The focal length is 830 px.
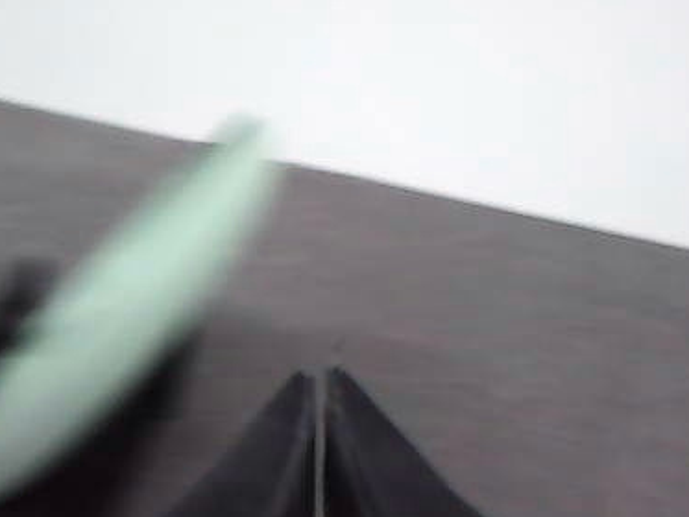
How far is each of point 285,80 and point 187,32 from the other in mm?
96

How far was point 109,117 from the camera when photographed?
30.02 inches

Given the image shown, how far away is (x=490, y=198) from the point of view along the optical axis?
30.08 inches

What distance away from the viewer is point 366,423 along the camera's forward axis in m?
0.11

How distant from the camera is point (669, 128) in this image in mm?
720

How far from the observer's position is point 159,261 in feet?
0.86

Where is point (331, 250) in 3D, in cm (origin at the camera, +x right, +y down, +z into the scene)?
(-1.0, -0.6, 63.3)

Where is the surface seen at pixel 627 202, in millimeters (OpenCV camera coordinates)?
(252, -51, 753)

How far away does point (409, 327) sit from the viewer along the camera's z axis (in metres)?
0.56

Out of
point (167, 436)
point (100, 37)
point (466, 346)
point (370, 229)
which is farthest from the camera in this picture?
point (100, 37)

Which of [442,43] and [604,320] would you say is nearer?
[604,320]

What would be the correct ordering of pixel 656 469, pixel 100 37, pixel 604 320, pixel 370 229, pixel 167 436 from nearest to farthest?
pixel 167 436
pixel 656 469
pixel 604 320
pixel 370 229
pixel 100 37

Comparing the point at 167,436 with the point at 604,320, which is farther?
the point at 604,320

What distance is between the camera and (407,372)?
51.1 cm

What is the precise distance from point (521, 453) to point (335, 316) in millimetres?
148

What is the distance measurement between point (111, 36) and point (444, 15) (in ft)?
0.96

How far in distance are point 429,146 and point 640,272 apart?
20.6 cm

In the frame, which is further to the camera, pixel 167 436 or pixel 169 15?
pixel 169 15

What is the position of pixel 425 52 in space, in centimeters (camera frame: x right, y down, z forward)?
(7.0, -17.8, 71.2)

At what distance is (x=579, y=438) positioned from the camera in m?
0.49

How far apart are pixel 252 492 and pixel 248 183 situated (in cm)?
21.8

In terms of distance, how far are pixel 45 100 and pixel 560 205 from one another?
19.03 inches

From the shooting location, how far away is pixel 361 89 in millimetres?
731
